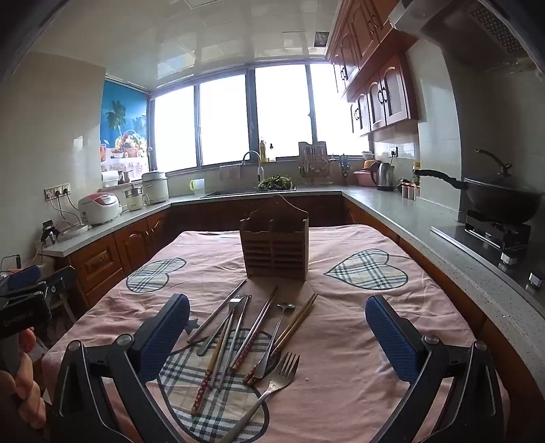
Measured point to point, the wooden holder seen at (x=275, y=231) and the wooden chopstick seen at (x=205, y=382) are 0.328 metres apart.
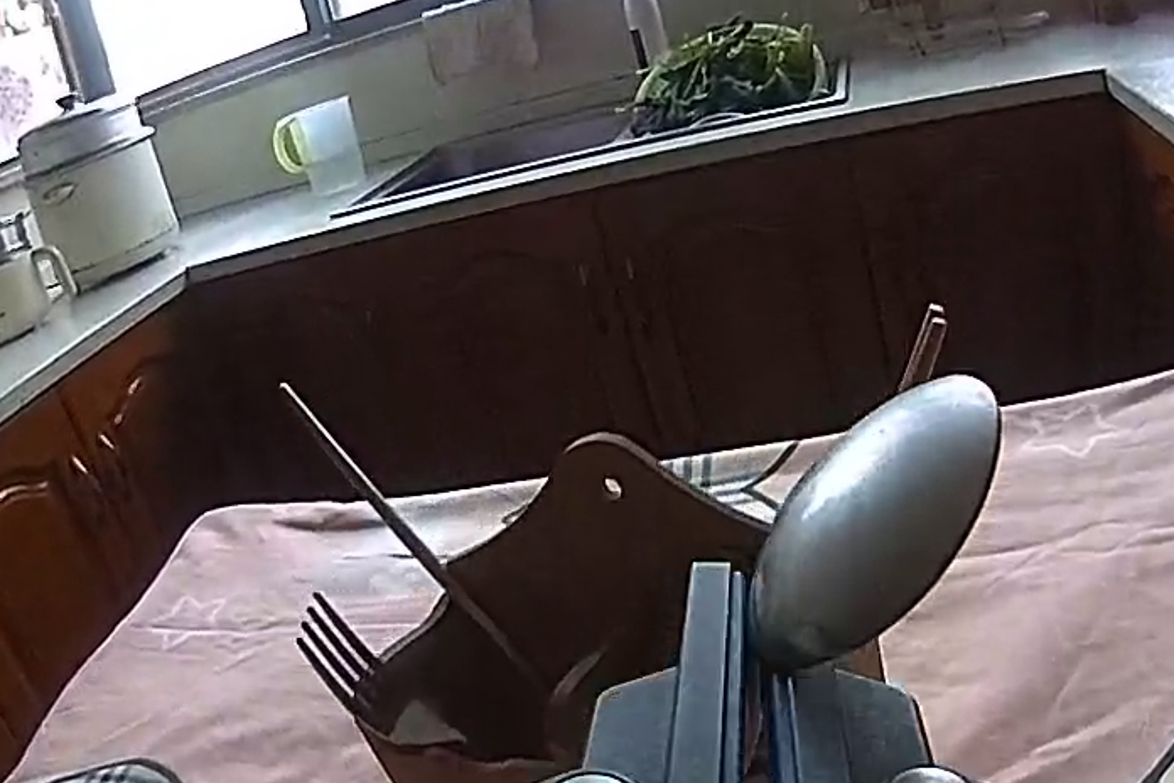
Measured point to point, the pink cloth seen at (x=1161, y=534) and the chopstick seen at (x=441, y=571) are 0.341 metres apart.
